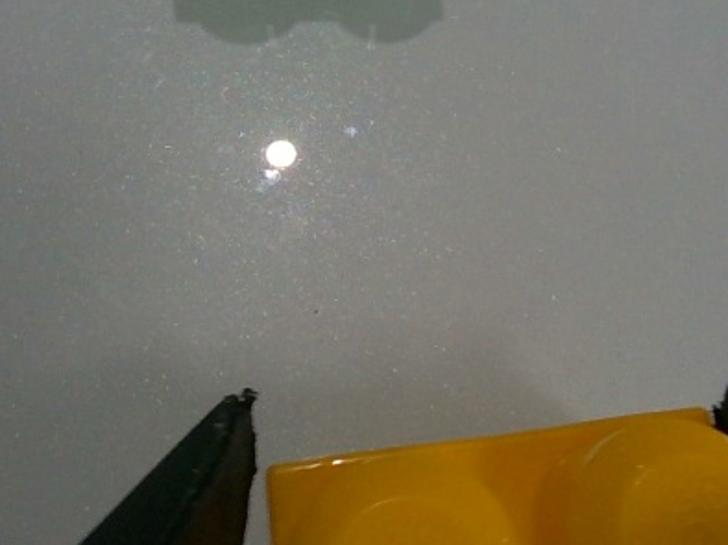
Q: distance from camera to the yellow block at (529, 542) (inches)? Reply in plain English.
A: 3.3 inches or so.
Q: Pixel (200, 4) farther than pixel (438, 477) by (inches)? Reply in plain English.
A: By about 3.6 inches.
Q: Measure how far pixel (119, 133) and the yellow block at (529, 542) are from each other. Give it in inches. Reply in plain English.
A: Looks like 4.8 inches.
